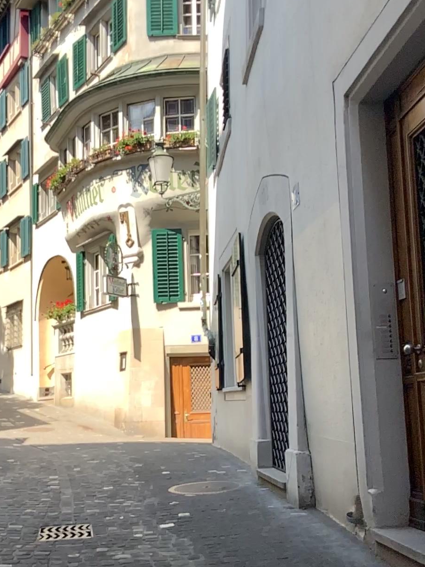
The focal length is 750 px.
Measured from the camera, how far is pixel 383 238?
464 centimetres

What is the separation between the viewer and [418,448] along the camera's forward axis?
4.15m

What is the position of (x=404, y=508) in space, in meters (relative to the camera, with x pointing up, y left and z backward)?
(-1.32, -1.13, -4.37)

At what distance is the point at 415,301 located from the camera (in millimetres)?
4212

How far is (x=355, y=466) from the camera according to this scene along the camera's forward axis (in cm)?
463

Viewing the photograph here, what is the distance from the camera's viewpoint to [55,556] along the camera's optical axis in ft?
14.3

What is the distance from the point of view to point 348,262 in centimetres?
466

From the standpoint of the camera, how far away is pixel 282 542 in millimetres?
4562

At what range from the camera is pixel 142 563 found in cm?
423

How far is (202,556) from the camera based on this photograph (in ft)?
14.3

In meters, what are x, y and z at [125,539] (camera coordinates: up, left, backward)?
(-1.68, 0.57, -4.78)
